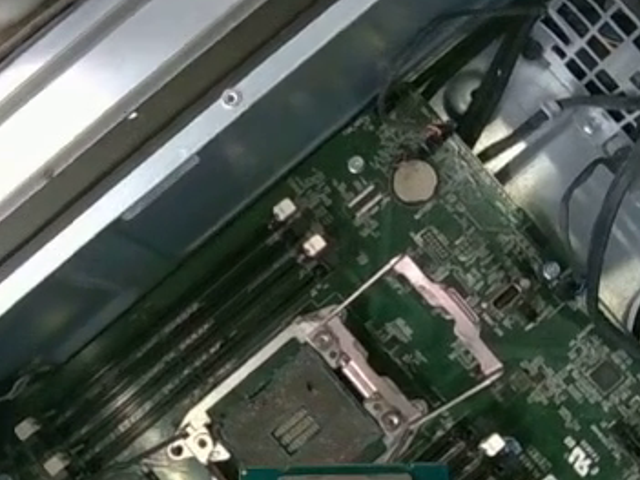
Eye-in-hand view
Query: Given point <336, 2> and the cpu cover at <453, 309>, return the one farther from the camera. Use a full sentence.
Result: In terms of distance to the camera, between point <336, 2> and the cpu cover at <453, 309> the larger belongs to the cpu cover at <453, 309>.
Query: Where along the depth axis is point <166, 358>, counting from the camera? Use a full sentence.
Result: From the lens, point <166, 358> is about 32.3 centimetres away.
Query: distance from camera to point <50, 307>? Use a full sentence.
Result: From the lens, point <50, 307> is about 25.3 centimetres away.
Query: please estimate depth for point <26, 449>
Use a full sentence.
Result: The camera's distance to point <26, 449> comes out to 31.9 centimetres.
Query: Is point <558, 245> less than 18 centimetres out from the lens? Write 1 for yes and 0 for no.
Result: 0
